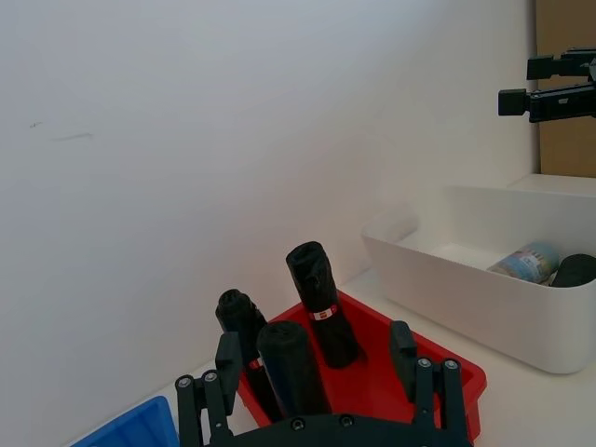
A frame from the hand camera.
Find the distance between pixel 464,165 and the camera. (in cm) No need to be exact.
73 centimetres
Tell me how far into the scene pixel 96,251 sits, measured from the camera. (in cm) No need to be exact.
45 centimetres
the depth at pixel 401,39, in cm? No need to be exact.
60 centimetres
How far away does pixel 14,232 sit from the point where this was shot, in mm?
402 millimetres
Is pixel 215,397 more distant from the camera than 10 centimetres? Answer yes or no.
Yes
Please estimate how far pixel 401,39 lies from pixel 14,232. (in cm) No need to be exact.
61 centimetres
